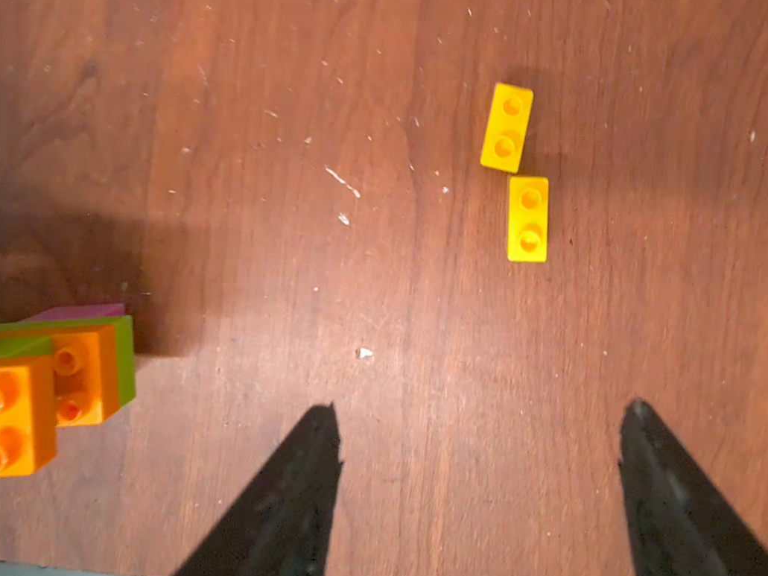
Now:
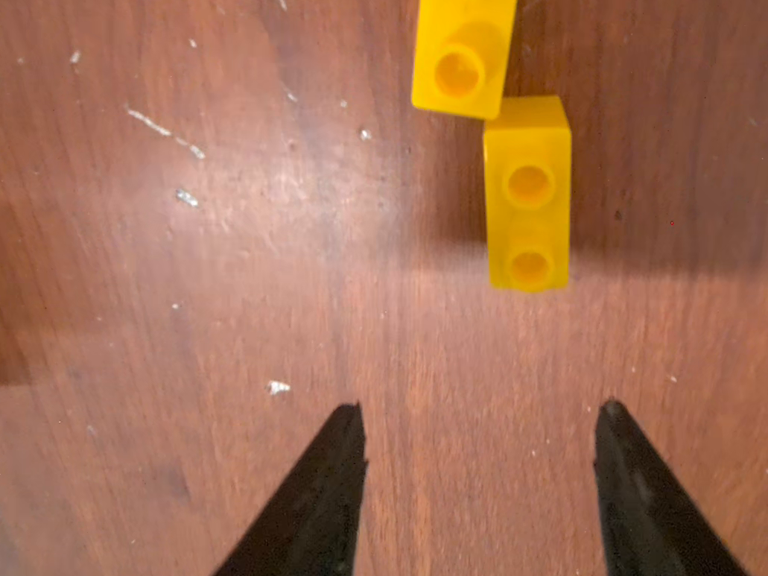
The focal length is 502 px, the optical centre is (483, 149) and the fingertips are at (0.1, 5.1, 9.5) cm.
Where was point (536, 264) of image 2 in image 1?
[532, 243]
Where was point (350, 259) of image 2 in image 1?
[426, 260]
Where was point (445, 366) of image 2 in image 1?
[471, 340]
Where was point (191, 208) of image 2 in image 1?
[344, 225]
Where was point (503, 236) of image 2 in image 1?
[516, 227]
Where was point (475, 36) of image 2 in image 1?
[511, 134]
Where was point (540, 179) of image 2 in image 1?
[536, 199]
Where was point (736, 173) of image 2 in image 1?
[627, 221]
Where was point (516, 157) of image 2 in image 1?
[525, 186]
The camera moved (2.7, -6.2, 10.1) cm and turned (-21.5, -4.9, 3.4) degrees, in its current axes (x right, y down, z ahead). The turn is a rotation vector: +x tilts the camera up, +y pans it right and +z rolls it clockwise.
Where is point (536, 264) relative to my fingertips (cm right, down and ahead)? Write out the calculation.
Match in image 1: (532, 243)
Lens distortion: small
Corrected for the turn = (532, 243) rotated by (21.5, 4.9, -3.4) degrees = (576, 48)
Shift in y = 48 - 264 = -216 px
Pixels from centre = 48 - 149 = -101 px
Depth = (focal length × move down - pixels from centre × move ahead) / shift = (502 × (-6.2) - (-101) × 10.1) / (-216) = (-3112.4 - (-1020.1)) / (-216) = -2092.3 / (-216) = 9.7 cm
Right of the camera = (x - centre x) × depth / focal length = (536 - 483) × 9.7 / 502 = 1.0 cm
Down from the camera = (y - centre y) × depth / focal length = (264 - 149) × 9.7 / 502 = 2.2 cm
Offset = (right, down, depth) - fingertips = (1.0, 2.2, 9.7) - (0.1, 5.1, 9.5) = (0.9, -2.9, 0.2) cm
Between the fingers? no
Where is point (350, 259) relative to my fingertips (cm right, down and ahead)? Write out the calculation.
Match in image 1: (426, 260)
Lens distortion: small
Corrected for the turn = (426, 260) rotated by (21.5, 4.9, -3.4) degrees = (471, 71)
Shift in y = 71 - 259 = -188 px
Pixels from centre = 71 - 149 = -78 px
Depth = (focal length × move down - pixels from centre × move ahead) / shift = (502 × (-6.2) - (-78) × 10.1) / (-188) = (-3112.4 - (-787.8)) / (-188) = -2324.6 / (-188) = 12.4 cm
Right of the camera ≈ -3.3 cm
Down from the camera ≈ 2.5 cm
Offset = (right, down, depth) - fingertips = (-3.3, 2.5, 12.4) - (0.1, 5.1, 9.5) = (-3.4, -2.6, 2.9) cm
Between the fingers? no
